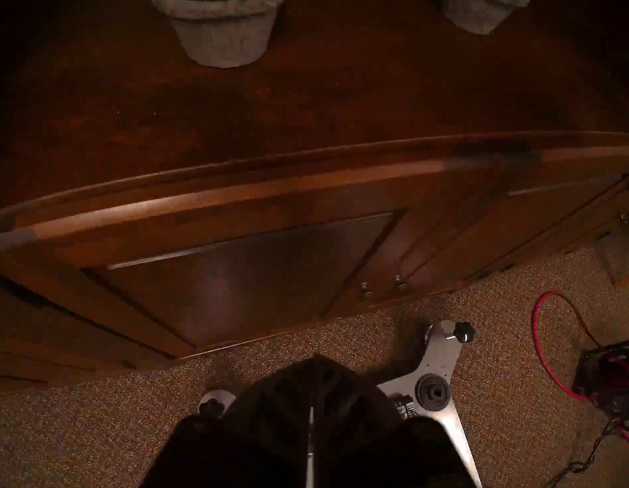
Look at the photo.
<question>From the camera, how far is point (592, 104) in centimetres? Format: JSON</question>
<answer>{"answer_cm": 33.0}</answer>
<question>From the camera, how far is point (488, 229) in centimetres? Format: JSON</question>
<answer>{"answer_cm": 46.8}</answer>
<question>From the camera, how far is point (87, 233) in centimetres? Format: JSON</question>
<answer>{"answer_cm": 19.6}</answer>
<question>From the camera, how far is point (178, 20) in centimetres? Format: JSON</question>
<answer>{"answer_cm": 20.4}</answer>
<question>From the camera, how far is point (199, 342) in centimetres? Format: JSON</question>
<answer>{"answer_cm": 64.3}</answer>
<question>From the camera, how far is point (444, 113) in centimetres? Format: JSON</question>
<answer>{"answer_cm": 26.5}</answer>
